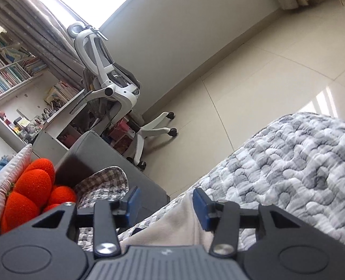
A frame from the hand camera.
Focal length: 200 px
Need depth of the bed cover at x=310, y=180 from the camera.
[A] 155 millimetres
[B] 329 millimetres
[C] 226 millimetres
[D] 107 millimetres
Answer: [A] 155 millimetres
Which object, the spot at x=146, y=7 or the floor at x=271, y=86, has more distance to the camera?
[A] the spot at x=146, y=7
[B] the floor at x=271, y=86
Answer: [A] the spot at x=146, y=7
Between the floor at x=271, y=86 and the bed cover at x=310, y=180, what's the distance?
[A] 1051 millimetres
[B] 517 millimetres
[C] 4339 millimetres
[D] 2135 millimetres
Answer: [A] 1051 millimetres
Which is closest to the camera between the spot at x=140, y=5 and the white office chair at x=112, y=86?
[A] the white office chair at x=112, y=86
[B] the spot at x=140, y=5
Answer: [A] the white office chair at x=112, y=86
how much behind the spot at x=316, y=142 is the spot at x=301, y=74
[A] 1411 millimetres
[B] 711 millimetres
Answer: [B] 711 millimetres
